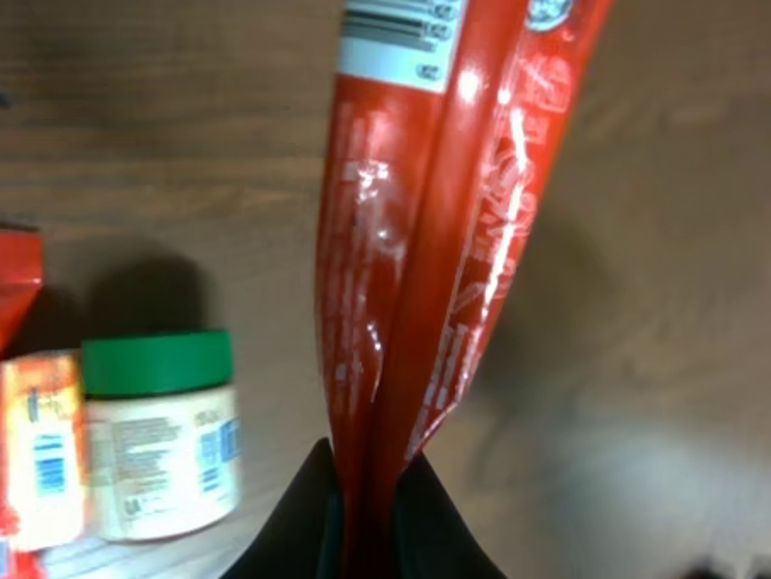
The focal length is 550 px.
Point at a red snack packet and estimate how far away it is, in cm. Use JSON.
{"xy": [467, 41], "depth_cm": 6.5}
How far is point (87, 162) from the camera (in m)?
0.279
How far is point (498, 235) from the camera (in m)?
0.073
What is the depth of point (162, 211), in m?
0.294
